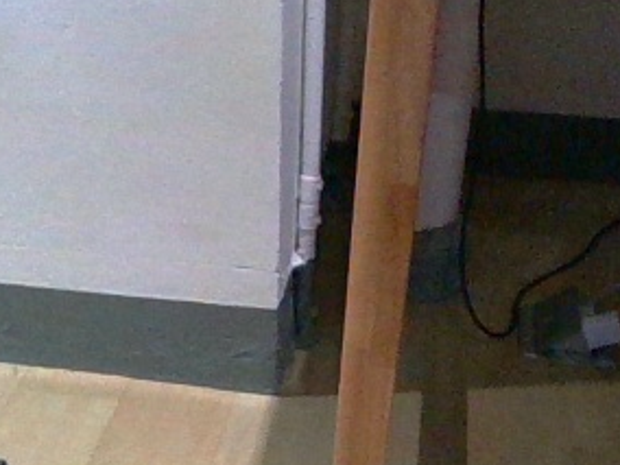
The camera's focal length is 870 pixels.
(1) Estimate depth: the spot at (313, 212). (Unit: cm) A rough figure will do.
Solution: 86 centimetres
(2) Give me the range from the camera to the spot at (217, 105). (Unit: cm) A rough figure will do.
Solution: 80 centimetres
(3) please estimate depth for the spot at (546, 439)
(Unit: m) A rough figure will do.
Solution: 0.91 metres
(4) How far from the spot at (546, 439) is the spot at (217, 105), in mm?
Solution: 484 millimetres
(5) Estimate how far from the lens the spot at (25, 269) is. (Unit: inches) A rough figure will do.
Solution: 32 inches
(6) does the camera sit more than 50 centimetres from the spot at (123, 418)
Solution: Yes
